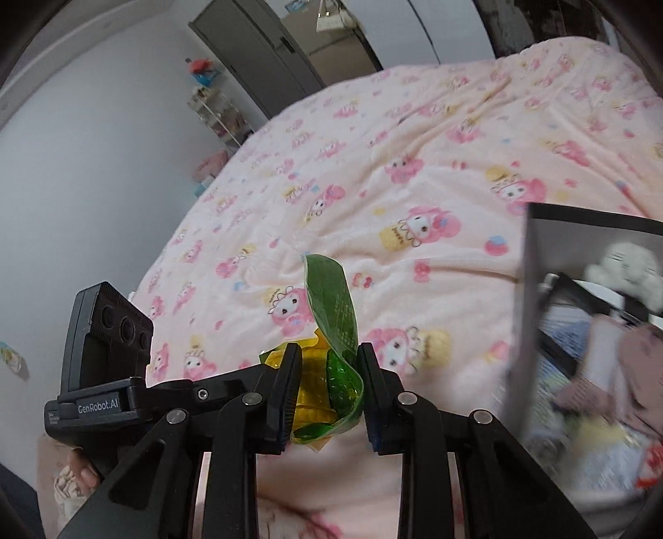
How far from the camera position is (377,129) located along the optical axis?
0.506m

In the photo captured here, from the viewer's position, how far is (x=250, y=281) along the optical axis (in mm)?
417

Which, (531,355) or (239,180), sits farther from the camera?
(239,180)

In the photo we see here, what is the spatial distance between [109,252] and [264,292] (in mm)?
1808

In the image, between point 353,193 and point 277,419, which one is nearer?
point 277,419

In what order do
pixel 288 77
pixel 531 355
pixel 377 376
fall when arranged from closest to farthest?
pixel 377 376
pixel 531 355
pixel 288 77

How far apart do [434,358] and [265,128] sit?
3.684 feet

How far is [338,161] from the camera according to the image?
0.505 m

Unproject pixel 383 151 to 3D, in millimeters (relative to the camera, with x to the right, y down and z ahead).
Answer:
(100, -245, 421)

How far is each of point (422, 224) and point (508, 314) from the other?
15.4 cm

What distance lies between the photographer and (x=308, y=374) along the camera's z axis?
0.115 meters

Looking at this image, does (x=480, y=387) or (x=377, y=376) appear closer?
(x=377, y=376)

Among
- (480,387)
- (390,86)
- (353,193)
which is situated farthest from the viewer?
(390,86)

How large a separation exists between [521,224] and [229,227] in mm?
606

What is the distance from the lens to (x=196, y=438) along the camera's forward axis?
61mm

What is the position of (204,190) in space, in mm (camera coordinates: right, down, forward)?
(-979, -739, 1743)

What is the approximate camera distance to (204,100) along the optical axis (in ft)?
5.289

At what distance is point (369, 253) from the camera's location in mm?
326

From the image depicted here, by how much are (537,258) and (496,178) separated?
169 millimetres

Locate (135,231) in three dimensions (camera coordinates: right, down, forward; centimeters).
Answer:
(-145.6, -39.8, 149.4)

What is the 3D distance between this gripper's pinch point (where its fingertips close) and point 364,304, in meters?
0.169

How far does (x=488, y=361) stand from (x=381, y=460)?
0.128 meters

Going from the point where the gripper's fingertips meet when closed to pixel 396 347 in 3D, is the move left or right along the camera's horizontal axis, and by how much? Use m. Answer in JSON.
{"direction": "right", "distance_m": 0.066}

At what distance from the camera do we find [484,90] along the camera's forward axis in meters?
0.412

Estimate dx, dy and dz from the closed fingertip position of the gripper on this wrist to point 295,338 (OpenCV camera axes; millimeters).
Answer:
(-43, 31, 183)

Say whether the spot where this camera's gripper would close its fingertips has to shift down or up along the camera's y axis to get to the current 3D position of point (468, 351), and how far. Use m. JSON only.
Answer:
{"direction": "down", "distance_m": 0.025}

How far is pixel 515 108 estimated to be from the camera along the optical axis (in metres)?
0.337
